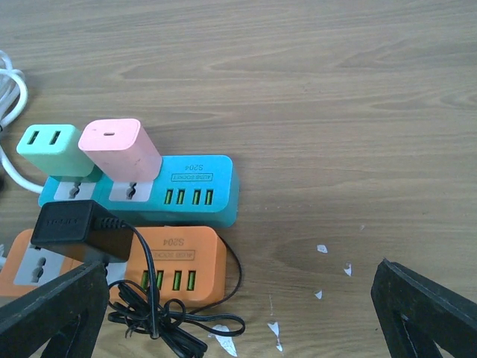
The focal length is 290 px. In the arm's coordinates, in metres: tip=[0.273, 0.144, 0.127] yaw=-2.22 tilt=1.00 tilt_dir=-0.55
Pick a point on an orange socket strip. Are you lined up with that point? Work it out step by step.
Orange socket strip: at (189, 253)
Going straight down, the gripper lands at: (269, 317)
Gap right in the picture ≈ -0.049 m
Gap up in the picture ≈ 0.036 m
Picture right, in the arm's axes = (cos(yaw), sin(yaw)) = (cos(-2.22), sin(-2.22)) = (-0.605, -0.797)
Picture up, in the arm's axes = (-sin(yaw), cos(yaw)) = (0.797, -0.605)
Move = gap right × picture right + gap up × picture up = -0.049 × (-0.605, -0.797) + 0.036 × (0.797, -0.605) = (0.058, 0.017) m
New position = tip + move = (0.273, 0.144) + (0.058, 0.017) = (0.331, 0.161) m
Distance to move = √(0.058² + 0.017²) = 0.060 m
Lined up (within 0.02 m)? 0.060 ≥ 0.02, so no
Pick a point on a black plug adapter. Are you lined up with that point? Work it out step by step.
Black plug adapter: at (67, 230)
Going straight down, the gripper lands at: (269, 317)
Gap right in the picture ≈ -0.104 m
Gap up in the picture ≈ 0.038 m
Picture right, in the arm's axes = (cos(yaw), sin(yaw)) = (cos(-2.22), sin(-2.22)) = (-0.605, -0.797)
Picture up, in the arm's axes = (-sin(yaw), cos(yaw)) = (0.797, -0.605)
Move = gap right × picture right + gap up × picture up = -0.104 × (-0.605, -0.797) + 0.038 × (0.797, -0.605) = (0.093, 0.060) m
New position = tip + move = (0.273, 0.144) + (0.093, 0.060) = (0.366, 0.204) m
Distance to move = √(0.093² + 0.060²) = 0.111 m
Lined up (within 0.02 m)? 0.111 ≥ 0.02, so no
